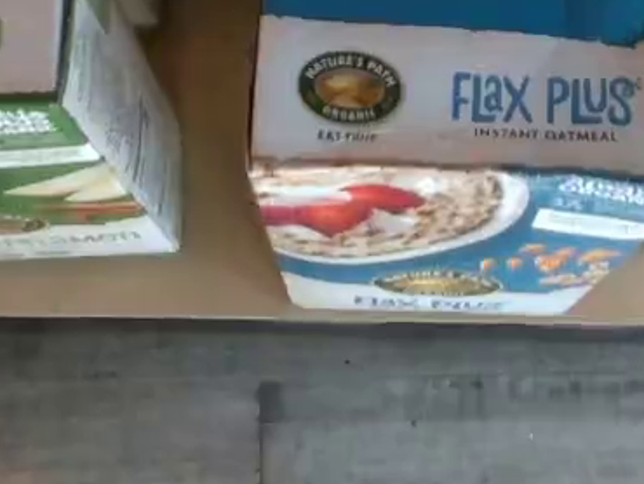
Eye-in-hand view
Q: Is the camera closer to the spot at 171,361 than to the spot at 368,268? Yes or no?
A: no
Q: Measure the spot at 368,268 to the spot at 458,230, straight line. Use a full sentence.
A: From the spot at 368,268 to the spot at 458,230 it is 0.051 meters.
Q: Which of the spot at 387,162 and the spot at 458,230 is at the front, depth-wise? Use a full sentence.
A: When the spot at 387,162 and the spot at 458,230 are compared by distance to the camera, the closer is the spot at 387,162.
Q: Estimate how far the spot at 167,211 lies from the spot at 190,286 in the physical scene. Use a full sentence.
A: The direct distance between the spot at 190,286 and the spot at 167,211 works out to 0.046 meters.
